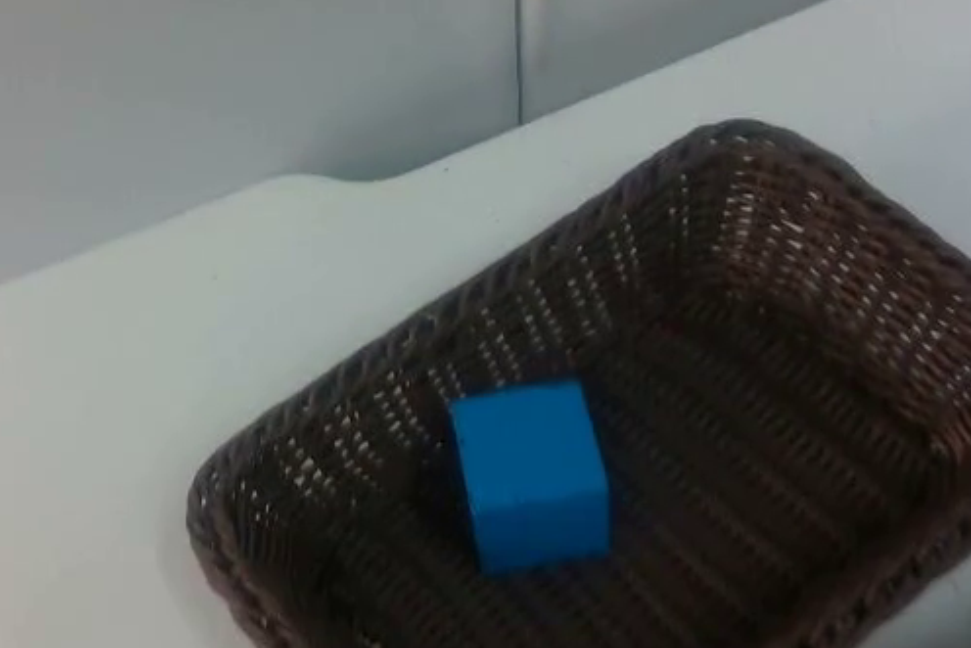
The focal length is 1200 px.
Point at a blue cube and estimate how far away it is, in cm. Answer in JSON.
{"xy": [537, 486], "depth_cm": 42.1}
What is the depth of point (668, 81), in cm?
59.5
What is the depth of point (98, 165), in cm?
54.3
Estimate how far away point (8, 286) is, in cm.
58.3
